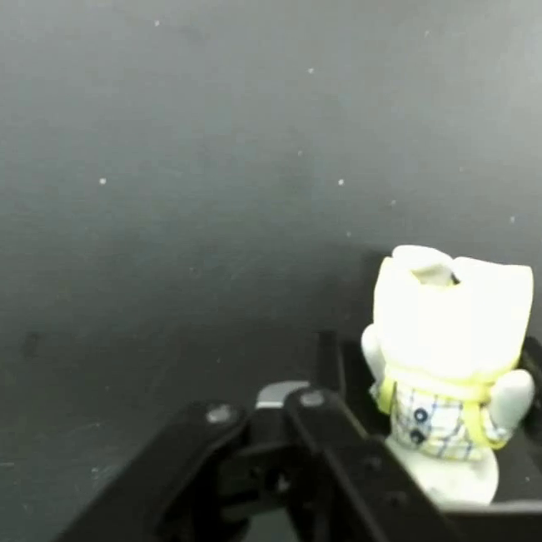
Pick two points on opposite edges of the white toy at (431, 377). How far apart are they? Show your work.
Physical span ≈ 4.3 cm
Endpoints: (375, 377), (531, 377)
Span in pixels = 531 − 375 = 156 px
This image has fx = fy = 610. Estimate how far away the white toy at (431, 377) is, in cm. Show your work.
Depth = focal length × physical span ÷ span in pixels = 610 × 4.3 ÷ 156 = 16.8 cm
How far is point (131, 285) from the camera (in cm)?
17.6
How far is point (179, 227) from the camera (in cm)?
17.2
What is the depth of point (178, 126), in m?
0.165
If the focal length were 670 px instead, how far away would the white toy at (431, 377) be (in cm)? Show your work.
Depth = focal length × physical span ÷ span in pixels = 670 × 4.3 ÷ 156 = 18.5 cm
